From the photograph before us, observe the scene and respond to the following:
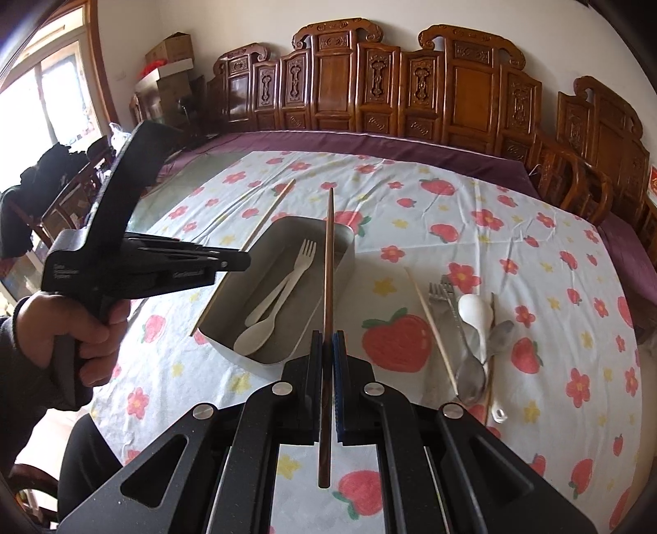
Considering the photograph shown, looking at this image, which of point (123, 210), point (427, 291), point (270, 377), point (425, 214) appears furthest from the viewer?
point (425, 214)

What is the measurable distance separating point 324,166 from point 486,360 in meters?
0.549

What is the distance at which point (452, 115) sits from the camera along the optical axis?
0.893 meters

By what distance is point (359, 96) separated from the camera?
104.0 centimetres

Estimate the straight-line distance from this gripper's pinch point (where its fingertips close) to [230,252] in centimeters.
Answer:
13.3

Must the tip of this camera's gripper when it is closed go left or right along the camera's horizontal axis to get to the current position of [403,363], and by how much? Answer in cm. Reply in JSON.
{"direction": "right", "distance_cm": 8.1}

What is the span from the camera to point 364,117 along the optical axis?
109.8 cm

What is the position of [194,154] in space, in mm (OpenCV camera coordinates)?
(-801, -743, 1244)

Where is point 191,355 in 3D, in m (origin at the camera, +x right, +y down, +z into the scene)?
(-0.172, 0.100, 0.278)

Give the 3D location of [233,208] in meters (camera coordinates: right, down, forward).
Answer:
(-0.201, -0.146, 0.502)

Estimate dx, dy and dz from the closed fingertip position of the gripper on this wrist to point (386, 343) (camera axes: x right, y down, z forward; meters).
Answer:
(0.065, 0.038, 0.142)

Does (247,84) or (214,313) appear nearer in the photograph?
(214,313)

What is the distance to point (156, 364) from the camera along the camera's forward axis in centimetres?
26.9

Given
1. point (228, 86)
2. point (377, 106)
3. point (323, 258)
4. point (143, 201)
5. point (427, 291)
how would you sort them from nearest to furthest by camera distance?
point (427, 291)
point (323, 258)
point (143, 201)
point (377, 106)
point (228, 86)

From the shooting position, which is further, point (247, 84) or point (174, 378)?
point (247, 84)

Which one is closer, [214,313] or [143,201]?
[214,313]

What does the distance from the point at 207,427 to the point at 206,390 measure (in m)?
0.232

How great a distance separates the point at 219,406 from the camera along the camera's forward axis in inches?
9.21

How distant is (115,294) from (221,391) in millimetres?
186

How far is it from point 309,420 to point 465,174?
36.93 inches

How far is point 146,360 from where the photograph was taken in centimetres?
27.4

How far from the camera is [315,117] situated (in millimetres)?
1210

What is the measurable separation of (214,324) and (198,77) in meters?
2.128

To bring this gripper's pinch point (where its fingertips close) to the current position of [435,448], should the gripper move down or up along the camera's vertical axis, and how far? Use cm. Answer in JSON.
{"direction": "down", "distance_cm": 1.8}

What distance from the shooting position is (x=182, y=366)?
26.8 cm

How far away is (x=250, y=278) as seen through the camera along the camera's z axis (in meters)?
0.328

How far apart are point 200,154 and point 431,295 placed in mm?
1467
